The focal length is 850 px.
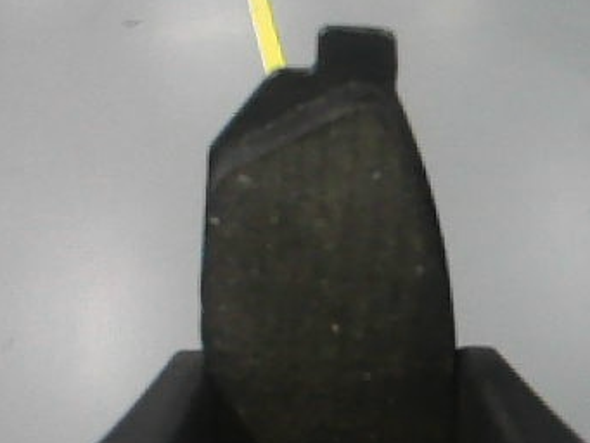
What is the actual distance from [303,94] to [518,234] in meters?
1.59

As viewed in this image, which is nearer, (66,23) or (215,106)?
(215,106)

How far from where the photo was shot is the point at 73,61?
2251mm

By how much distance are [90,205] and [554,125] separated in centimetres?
104.6

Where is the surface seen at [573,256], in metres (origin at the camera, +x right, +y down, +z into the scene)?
(0.528, 0.068, 1.600)

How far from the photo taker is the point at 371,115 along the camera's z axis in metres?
0.12

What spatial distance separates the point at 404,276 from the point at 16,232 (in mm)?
1706

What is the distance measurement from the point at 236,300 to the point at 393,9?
2400mm

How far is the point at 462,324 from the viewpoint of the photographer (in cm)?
147.6

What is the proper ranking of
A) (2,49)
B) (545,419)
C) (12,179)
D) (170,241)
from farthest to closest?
(2,49) → (12,179) → (170,241) → (545,419)

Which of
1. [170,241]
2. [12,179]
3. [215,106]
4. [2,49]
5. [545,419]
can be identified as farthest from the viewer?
[2,49]

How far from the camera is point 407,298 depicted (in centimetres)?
11.6

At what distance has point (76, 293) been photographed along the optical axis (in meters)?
1.58

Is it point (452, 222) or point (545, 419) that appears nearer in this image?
point (545, 419)

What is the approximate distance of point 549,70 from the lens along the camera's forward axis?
6.976 feet

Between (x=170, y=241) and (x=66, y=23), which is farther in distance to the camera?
(x=66, y=23)

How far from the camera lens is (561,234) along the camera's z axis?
5.413ft

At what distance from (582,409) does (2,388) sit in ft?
3.04

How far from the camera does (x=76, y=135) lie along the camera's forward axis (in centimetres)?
197.8

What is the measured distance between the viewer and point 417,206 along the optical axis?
0.388ft

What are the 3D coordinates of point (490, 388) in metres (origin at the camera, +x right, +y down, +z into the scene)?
(0.026, 0.022, 0.114)

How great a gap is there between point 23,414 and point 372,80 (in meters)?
1.37

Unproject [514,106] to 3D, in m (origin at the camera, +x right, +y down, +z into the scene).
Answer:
(0.523, -0.274, 2.004)
